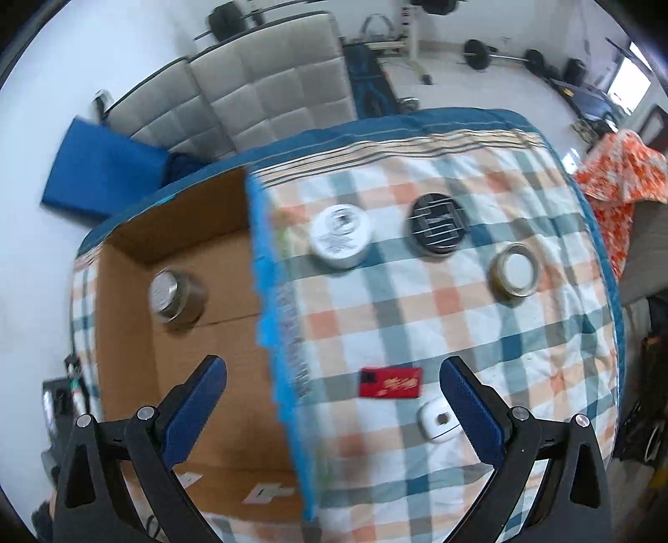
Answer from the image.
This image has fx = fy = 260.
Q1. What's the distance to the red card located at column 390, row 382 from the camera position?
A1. 0.266 metres

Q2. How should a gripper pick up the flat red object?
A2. It should approach from above and close gently on the opposite long edges of the object.

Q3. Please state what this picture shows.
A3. The picture shows a robot's two dark grippers above a cloth-covered table bearing an open cardboard box and an assortment of small objects.

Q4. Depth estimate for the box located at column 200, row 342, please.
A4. 0.310 metres

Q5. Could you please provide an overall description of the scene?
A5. A table covered with a checked cloth holds an open cardboard box and several small items, including round containers and a flat red object. Two dark gripper arms with blue pads reach in from the bottom of the view. Grey padded seating and exercise equipment are visible in the background.

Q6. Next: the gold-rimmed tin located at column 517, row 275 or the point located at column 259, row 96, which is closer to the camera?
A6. the gold-rimmed tin

